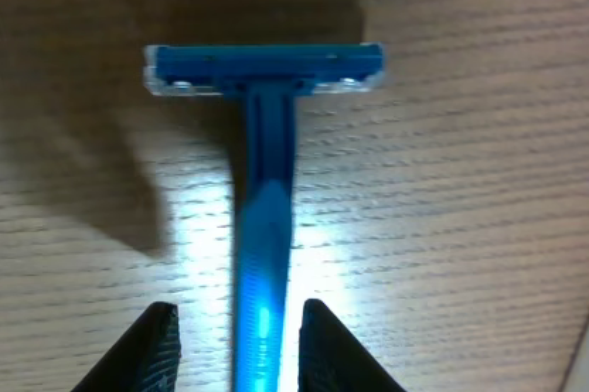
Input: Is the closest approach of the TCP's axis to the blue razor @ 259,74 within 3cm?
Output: No.
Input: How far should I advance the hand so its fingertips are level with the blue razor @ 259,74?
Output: 8mm.
